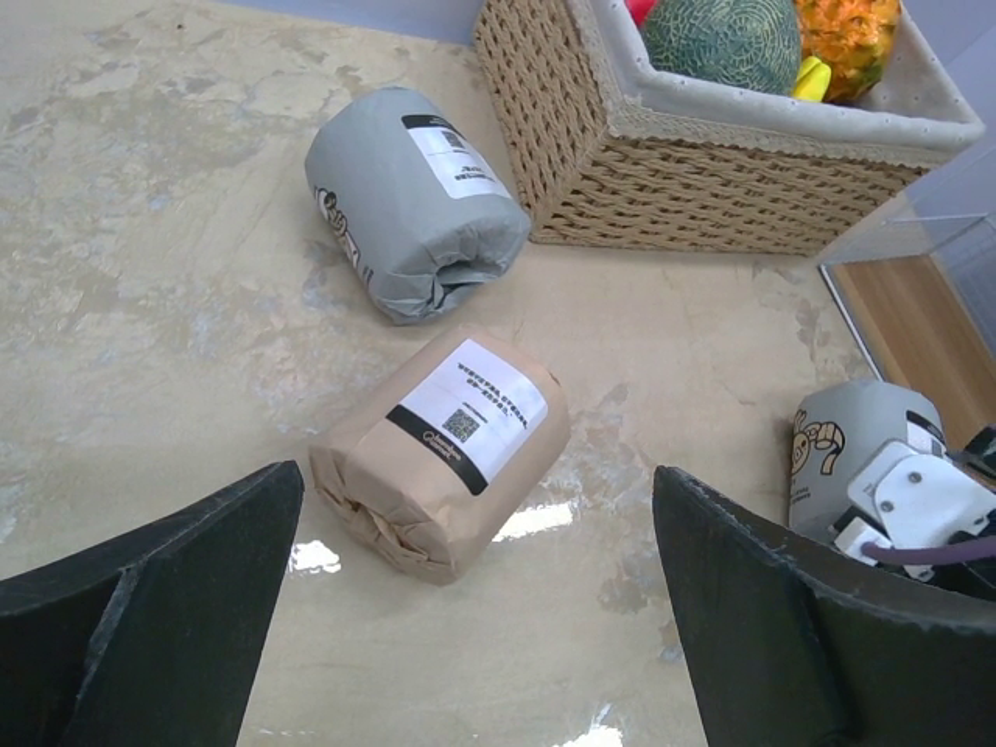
If the robot picked up the green fruit @ (735, 42), which horizontal direction would it need to carry it to reach the grey paper towel roll @ (430, 226)? Answer: left
Ignoring horizontal offset, is the green fruit @ (735, 42) down or up from the grey paper towel roll @ (430, 226) in the frame? Answer: up
Moving the gripper 20 centimeters ahead, are its fingertips carried past the green fruit @ (735, 42)? Return a boolean. Answer: false
